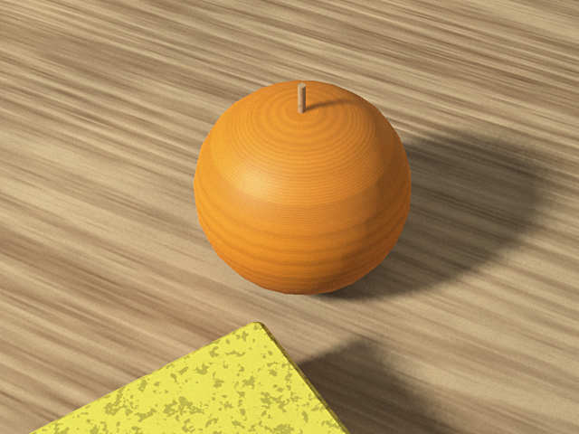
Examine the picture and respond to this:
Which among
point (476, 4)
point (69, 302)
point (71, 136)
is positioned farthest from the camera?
point (476, 4)

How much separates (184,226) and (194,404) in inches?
4.15

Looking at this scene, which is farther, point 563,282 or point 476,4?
point 476,4

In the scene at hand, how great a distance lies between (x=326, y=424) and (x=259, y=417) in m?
0.019

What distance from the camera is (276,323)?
35.6cm

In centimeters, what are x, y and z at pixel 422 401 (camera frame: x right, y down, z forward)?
(4.2, 5.8, 33.3)

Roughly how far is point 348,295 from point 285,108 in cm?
7.3

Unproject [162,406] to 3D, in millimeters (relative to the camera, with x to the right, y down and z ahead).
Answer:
(-36, 53, 296)

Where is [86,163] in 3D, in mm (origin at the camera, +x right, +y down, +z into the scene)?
(-80, -21, 413)

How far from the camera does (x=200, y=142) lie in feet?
1.379

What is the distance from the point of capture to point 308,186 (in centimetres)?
31.8

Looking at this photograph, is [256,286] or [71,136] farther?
[71,136]

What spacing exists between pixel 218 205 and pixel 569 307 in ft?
0.413

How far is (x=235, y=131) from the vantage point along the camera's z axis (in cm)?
33.1

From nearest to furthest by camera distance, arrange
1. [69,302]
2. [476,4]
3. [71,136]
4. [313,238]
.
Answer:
[313,238], [69,302], [71,136], [476,4]

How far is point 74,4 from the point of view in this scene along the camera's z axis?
0.488 metres

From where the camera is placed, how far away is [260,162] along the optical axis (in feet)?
1.055

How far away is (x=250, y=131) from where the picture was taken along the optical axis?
0.328 m

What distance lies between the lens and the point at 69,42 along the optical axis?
468 millimetres

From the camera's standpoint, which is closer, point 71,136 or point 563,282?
point 563,282

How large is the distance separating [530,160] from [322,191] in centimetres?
12.5

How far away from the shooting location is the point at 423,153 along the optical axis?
41.4 cm
